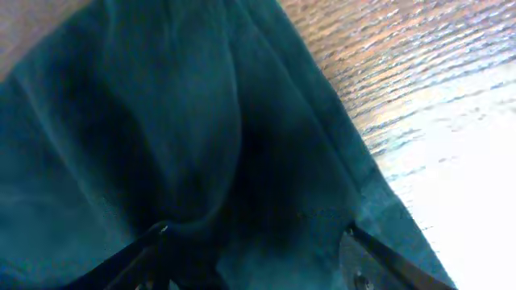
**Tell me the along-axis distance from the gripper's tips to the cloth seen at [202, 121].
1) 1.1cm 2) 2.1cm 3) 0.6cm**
2) 2.1cm

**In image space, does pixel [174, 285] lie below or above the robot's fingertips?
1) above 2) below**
2) below

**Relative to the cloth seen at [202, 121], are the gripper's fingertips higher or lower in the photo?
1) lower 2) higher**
1) lower

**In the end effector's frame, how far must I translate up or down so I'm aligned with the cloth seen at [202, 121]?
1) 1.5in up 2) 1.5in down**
1) 1.5in up

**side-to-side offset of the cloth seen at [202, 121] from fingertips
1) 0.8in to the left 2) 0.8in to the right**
1) 0.8in to the left

